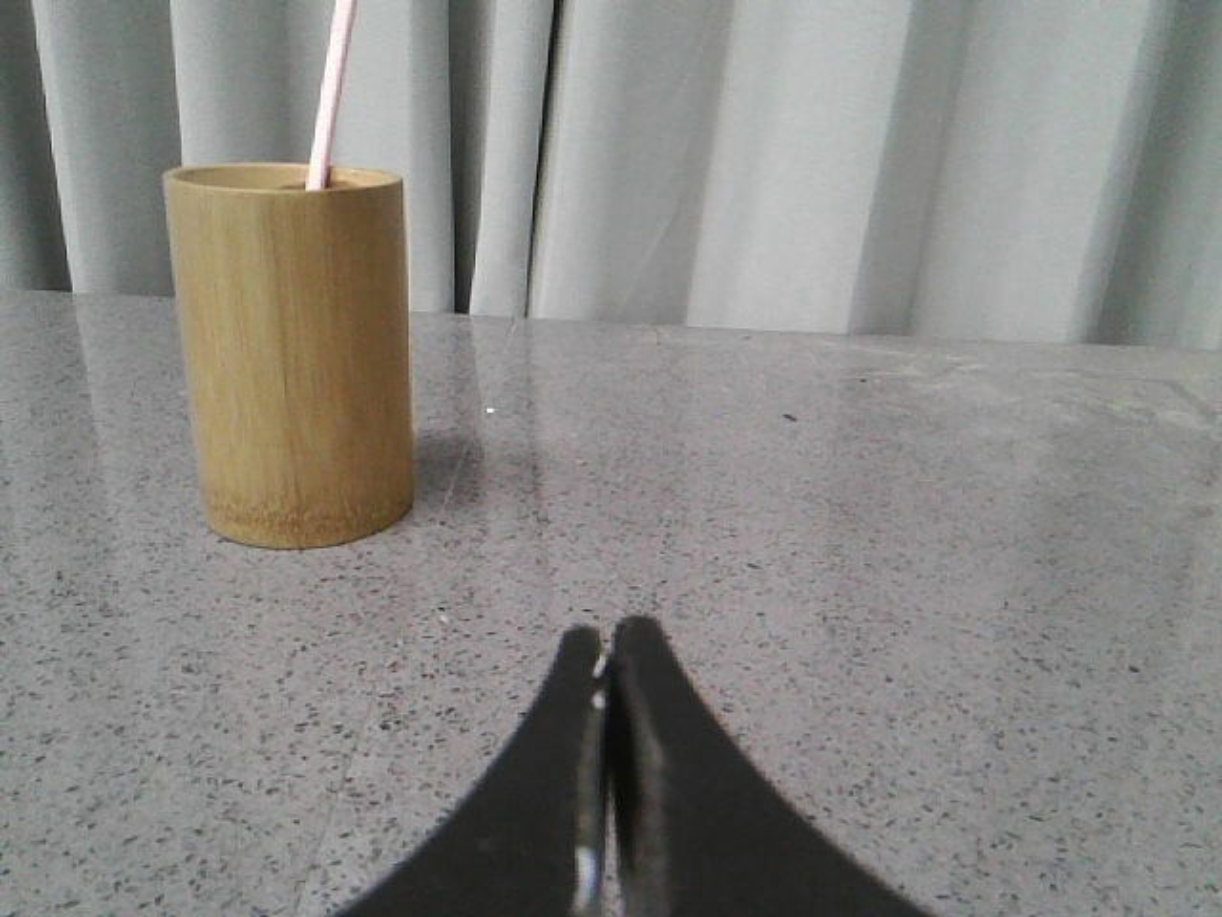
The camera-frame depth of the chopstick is 13.7 inches.
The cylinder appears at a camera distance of 12.5 inches.
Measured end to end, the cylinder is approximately 5.8 inches.
